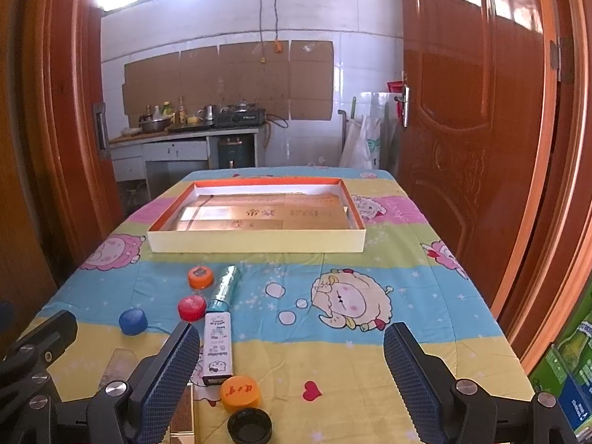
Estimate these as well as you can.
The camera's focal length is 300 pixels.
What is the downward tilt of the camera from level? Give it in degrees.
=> 25
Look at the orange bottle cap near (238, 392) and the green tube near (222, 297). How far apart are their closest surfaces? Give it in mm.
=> 85
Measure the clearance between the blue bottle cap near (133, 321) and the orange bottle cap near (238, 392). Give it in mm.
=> 112
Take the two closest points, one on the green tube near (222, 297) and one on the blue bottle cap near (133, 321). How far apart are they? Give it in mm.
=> 65
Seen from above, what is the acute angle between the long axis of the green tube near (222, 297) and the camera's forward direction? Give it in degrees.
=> 2
